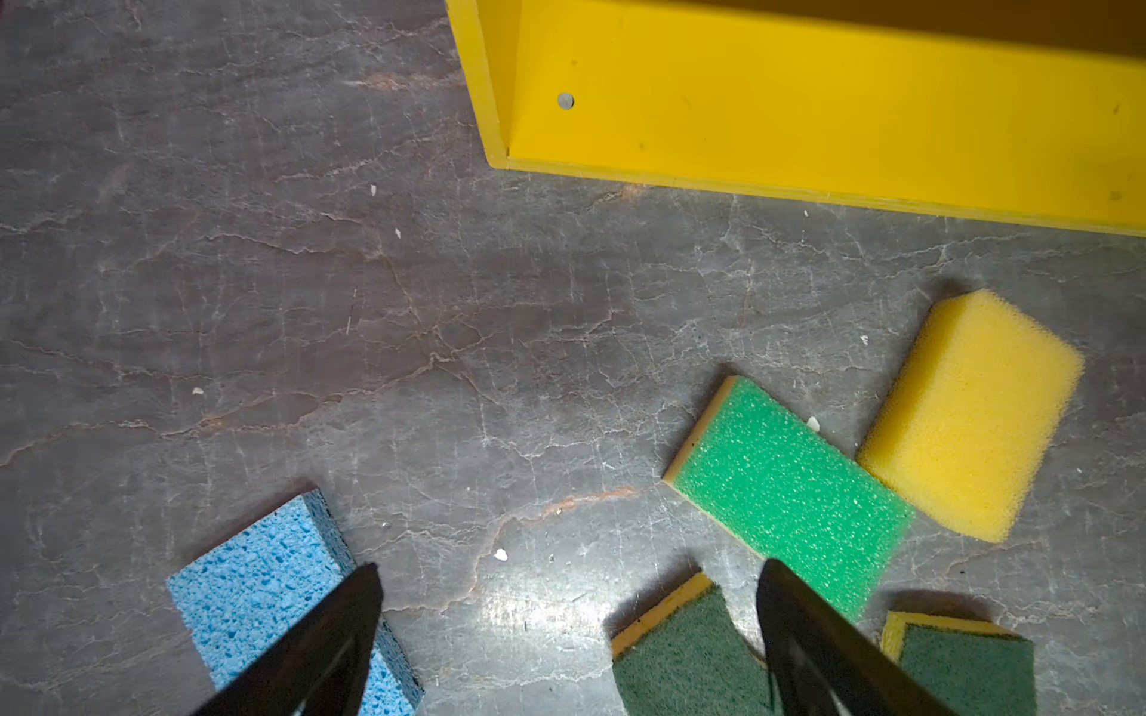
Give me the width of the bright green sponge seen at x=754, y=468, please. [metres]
0.07 metres.
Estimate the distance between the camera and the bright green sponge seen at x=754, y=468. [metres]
0.21 metres.
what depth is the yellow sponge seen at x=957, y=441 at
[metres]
0.21 metres.
